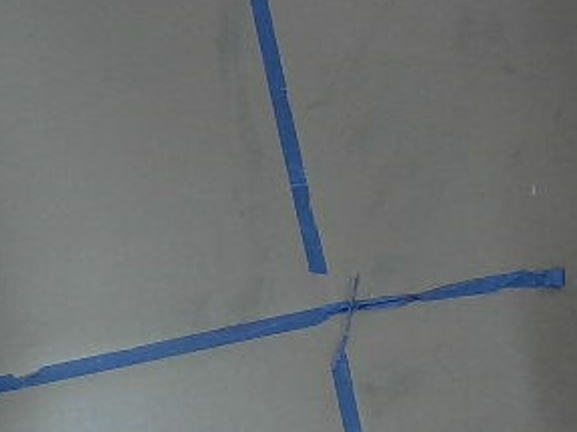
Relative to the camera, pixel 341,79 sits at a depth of 54.8 cm.
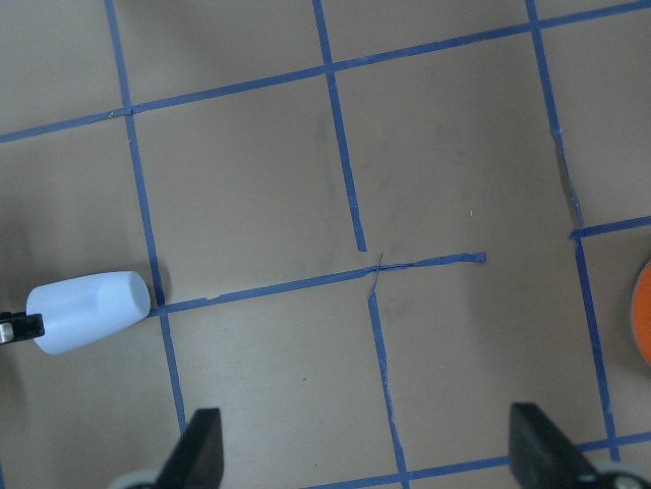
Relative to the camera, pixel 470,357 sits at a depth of 53.7 cm.
